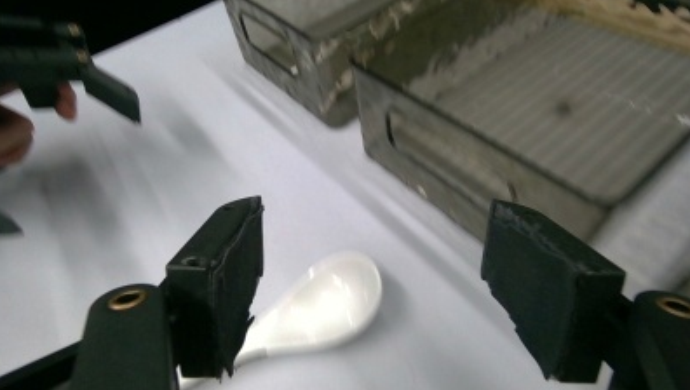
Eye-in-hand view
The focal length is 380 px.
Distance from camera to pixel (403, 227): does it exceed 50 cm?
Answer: no
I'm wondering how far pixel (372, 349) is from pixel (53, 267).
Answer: 22.3 cm
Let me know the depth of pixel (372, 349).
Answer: 18.9 cm
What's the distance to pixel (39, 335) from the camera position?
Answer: 22.0 cm
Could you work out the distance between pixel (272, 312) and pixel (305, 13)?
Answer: 31.1 cm
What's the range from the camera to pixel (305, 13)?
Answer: 38.7 cm
